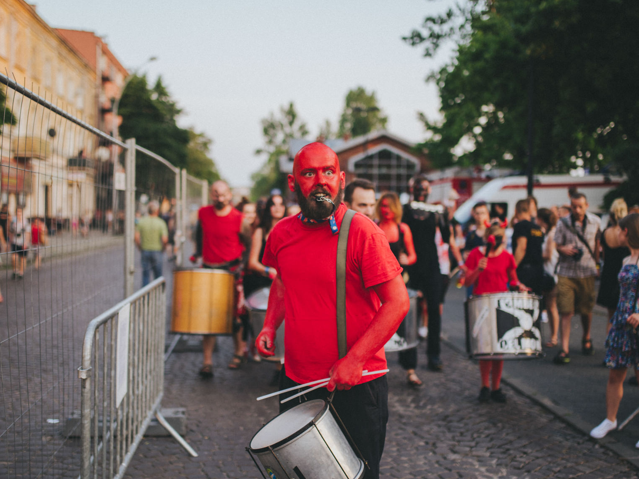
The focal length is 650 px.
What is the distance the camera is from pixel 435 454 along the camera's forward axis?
4.49 m

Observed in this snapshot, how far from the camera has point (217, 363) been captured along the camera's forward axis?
24.5 ft

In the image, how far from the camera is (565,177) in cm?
2173

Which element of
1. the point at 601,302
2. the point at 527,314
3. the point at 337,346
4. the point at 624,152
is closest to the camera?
the point at 337,346

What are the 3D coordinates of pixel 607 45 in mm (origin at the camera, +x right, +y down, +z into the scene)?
(6797, -4568, 15380)

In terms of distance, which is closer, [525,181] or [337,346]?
[337,346]

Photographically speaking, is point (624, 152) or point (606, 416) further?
point (624, 152)

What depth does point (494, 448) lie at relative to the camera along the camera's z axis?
4.63m

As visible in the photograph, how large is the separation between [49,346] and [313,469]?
1652mm

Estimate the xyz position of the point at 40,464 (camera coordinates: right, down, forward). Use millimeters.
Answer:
(-1651, 1337, 3809)

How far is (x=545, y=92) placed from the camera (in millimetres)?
18843

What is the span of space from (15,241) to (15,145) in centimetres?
44

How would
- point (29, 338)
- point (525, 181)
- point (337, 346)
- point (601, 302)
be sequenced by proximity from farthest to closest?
1. point (525, 181)
2. point (601, 302)
3. point (29, 338)
4. point (337, 346)

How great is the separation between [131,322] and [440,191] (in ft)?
86.3

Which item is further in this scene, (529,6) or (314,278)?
(529,6)

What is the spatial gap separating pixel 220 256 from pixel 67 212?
139 inches

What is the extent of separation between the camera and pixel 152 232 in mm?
10422

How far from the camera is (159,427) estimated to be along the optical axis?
16.0 ft

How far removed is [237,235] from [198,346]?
6.45 feet

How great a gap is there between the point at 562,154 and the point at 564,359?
58.1 feet

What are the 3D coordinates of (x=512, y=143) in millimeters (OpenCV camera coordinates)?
(7307, -3624, 24576)

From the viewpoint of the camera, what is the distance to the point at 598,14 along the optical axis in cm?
1518

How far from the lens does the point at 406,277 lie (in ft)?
22.0
